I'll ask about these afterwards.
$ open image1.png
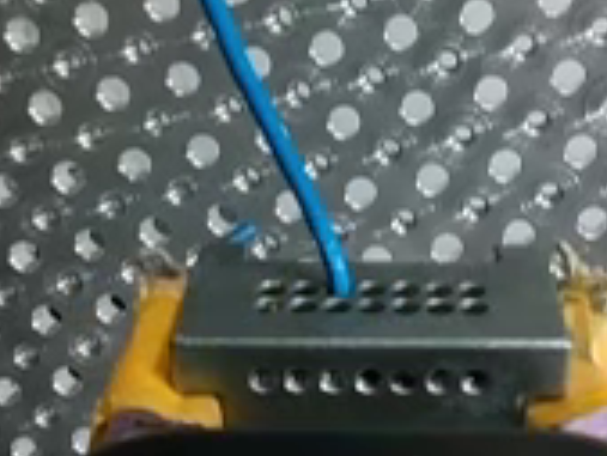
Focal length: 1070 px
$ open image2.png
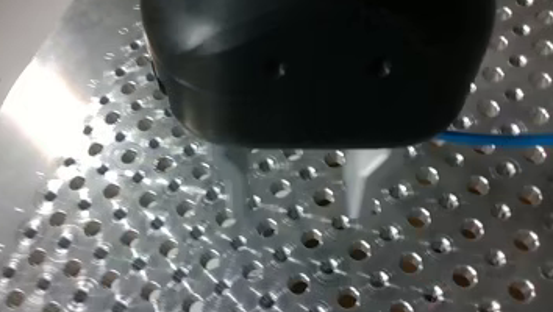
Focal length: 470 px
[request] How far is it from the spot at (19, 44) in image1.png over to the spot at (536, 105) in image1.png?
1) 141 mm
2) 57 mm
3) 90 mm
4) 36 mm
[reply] 1) 141 mm
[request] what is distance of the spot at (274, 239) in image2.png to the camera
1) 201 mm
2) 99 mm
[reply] 1) 201 mm
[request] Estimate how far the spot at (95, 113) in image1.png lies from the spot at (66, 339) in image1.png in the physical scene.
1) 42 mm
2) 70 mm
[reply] 2) 70 mm
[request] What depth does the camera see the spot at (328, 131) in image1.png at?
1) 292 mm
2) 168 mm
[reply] 1) 292 mm
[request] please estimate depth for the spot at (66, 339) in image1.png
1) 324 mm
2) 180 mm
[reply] 1) 324 mm
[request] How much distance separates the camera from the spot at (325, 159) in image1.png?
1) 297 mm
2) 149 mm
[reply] 1) 297 mm
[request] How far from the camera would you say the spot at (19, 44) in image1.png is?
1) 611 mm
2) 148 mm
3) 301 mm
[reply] 3) 301 mm
